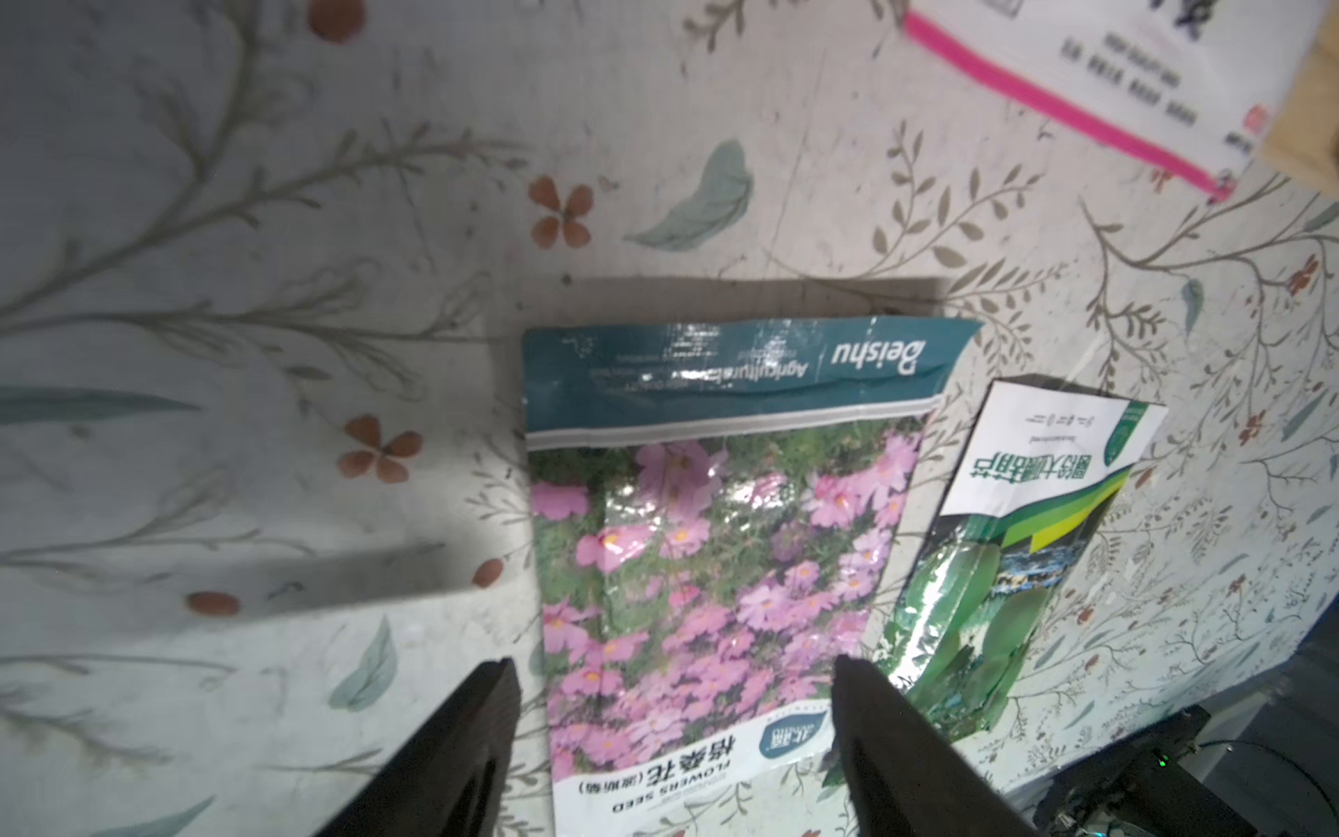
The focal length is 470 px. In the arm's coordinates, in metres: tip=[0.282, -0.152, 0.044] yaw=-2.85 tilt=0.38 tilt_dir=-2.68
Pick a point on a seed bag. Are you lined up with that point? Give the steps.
Seed bag: at (722, 446)
Where the gripper would land: (629, 589)
Gap right in the picture: about 0.023 m
Gap up in the picture: about 0.035 m
Picture right, in the arm's axes = (cos(yaw), sin(yaw)) = (cos(-2.85), sin(-2.85)) = (-0.958, -0.287)
Picture up, in the arm's axes = (-sin(yaw), cos(yaw)) = (0.287, -0.958)
Move = gap right * picture right + gap up * picture up = 0.023 * (-0.958, -0.287) + 0.035 * (0.287, -0.958) = (-0.012, -0.040) m
Target = tip + move = (0.282, -0.152) + (-0.012, -0.040) = (0.270, -0.192) m
Distance to move = sqrt((-0.012)^2 + (-0.040)^2) = 0.042 m
Lined up (within 0.02 m)? 0.042 >= 0.02, so no
